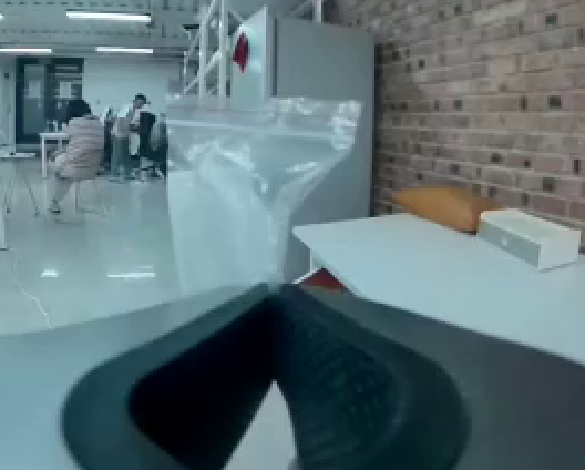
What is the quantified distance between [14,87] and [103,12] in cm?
193.0

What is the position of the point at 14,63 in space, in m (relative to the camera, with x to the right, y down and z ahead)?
(-4.151, -2.217, 3.568)

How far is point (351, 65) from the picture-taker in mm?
1304

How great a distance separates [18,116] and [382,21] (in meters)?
5.00

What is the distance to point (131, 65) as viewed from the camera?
12.752ft

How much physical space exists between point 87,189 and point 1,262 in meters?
2.36

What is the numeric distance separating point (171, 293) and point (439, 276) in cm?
170.1

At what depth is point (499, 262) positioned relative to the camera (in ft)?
2.59

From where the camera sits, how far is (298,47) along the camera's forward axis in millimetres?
1173

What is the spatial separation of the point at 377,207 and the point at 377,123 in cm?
41.1

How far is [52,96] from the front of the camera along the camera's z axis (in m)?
3.75

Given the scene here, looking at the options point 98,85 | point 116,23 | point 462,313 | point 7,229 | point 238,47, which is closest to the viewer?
point 462,313

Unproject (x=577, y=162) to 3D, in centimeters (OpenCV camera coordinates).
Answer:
(78.1, -14.2, 75.3)

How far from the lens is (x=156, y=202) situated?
381.7 cm

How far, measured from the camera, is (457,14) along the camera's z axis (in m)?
0.96

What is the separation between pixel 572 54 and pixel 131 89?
4734mm

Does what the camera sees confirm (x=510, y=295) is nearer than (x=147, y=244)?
Yes

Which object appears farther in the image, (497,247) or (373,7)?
(373,7)

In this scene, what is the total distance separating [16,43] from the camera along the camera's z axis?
3270 mm

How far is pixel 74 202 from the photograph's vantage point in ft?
11.10

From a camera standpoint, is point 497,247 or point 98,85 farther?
point 98,85

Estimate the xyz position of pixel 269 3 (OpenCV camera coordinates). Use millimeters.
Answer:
(-148, -1469, 1788)

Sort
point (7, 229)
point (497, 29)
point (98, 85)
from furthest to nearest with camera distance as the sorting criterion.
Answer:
point (98, 85), point (7, 229), point (497, 29)
